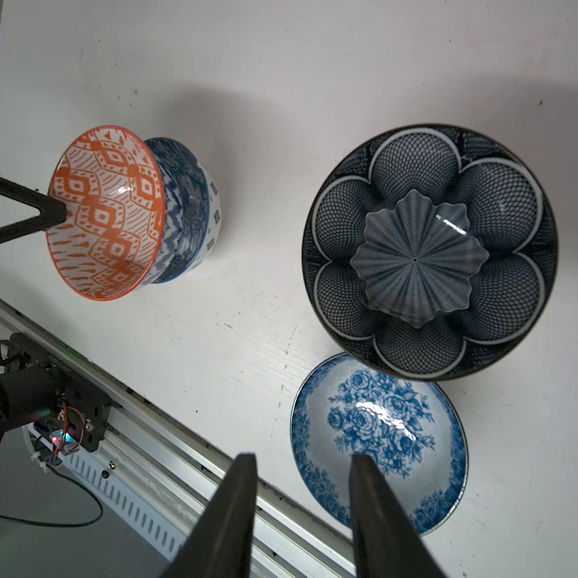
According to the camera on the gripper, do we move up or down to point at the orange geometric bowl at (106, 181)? That's a move up.
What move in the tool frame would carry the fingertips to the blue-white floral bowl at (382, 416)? Using the gripper's own axes, the move from the fingertips to the blue-white floral bowl at (382, 416) is 6.8 cm right, 11.3 cm down and 12.6 cm forward.
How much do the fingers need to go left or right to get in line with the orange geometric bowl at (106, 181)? Roughly 15.7 cm left for the orange geometric bowl at (106, 181).
